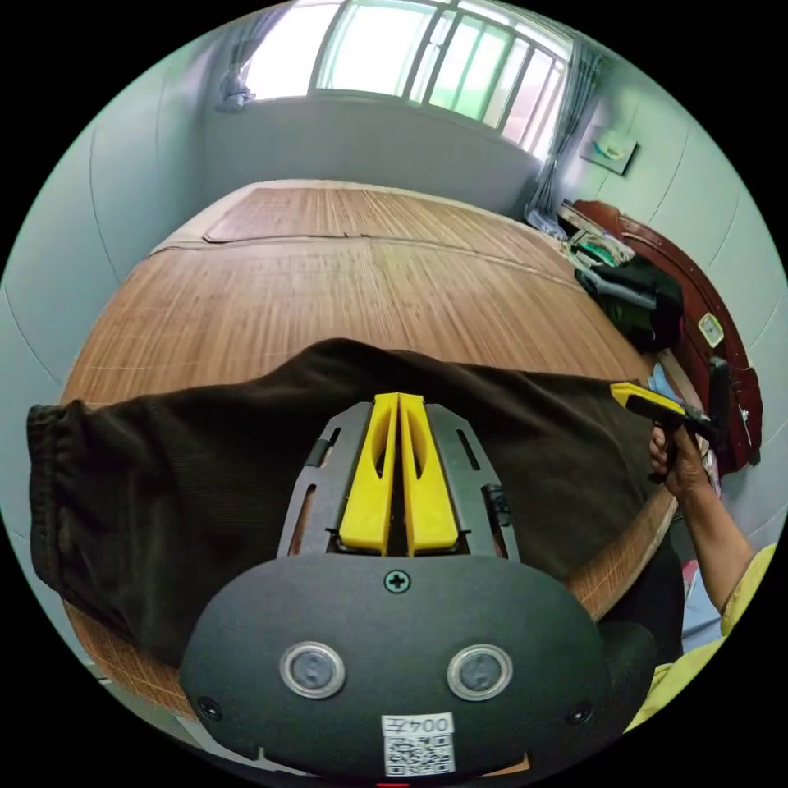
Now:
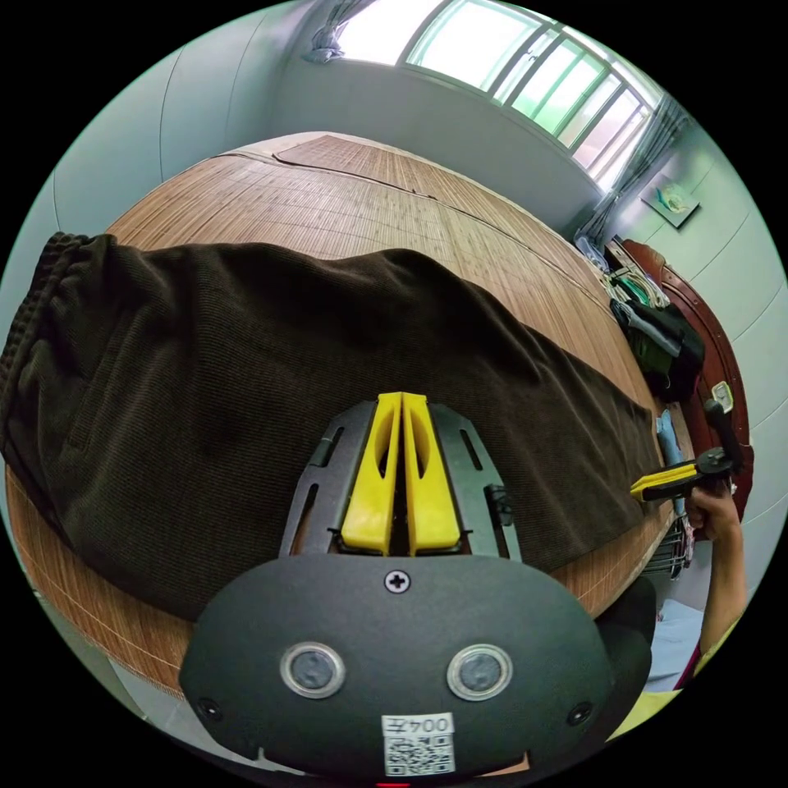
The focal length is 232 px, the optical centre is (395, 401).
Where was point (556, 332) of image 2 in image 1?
[516, 345]
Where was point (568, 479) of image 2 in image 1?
[542, 510]
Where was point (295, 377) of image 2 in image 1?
[262, 504]
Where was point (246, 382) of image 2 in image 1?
[227, 518]
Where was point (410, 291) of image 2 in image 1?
[342, 385]
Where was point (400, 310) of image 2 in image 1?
[335, 411]
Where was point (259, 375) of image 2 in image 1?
[235, 510]
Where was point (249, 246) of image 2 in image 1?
[189, 394]
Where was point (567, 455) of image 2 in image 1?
[538, 486]
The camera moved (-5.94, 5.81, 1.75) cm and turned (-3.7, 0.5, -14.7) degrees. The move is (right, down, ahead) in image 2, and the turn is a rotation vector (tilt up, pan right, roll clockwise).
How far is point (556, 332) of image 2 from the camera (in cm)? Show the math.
Match in image 1: (516, 345)
Lens distortion: too large to triangulate
Depth ≈ 34.7 cm
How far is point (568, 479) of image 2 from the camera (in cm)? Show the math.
Match in image 1: (542, 510)
Lens distortion: too large to triangulate
Depth ≈ 19.8 cm
